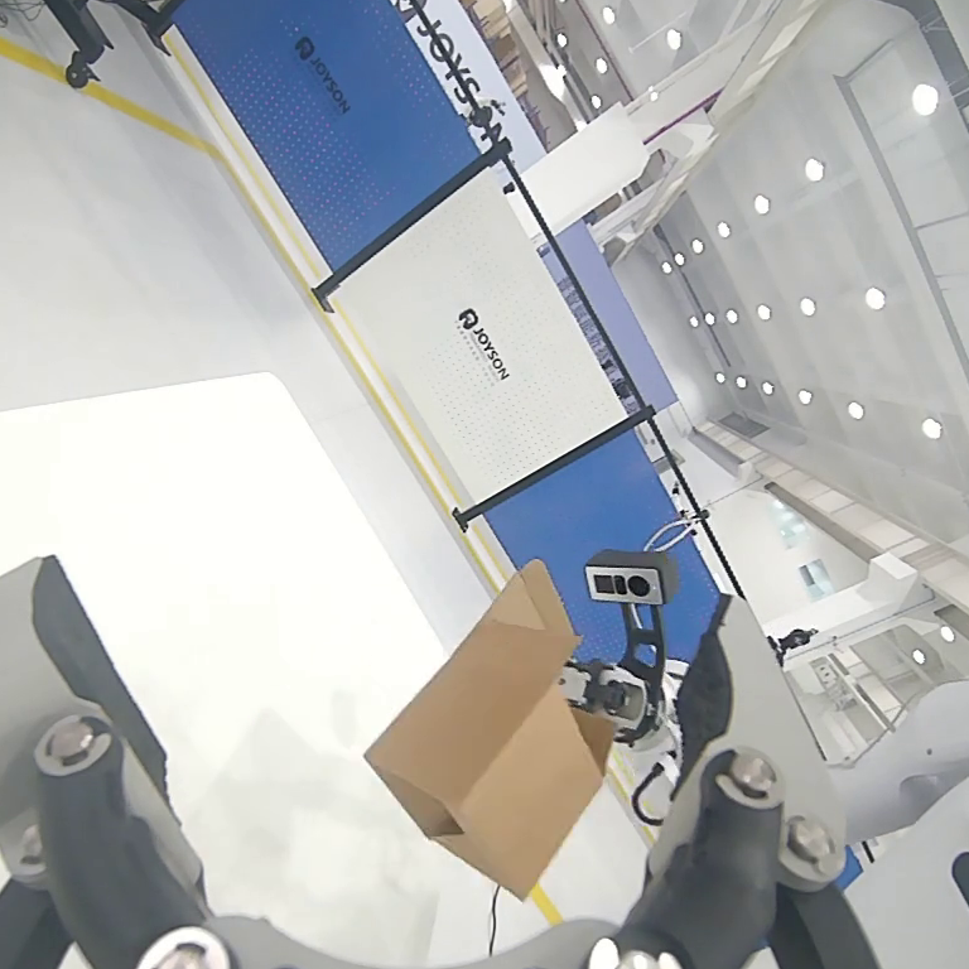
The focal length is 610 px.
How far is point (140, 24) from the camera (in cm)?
282.7
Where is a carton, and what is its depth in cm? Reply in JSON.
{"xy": [505, 757], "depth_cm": 28.5}
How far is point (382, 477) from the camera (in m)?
2.853
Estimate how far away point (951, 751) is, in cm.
53.2
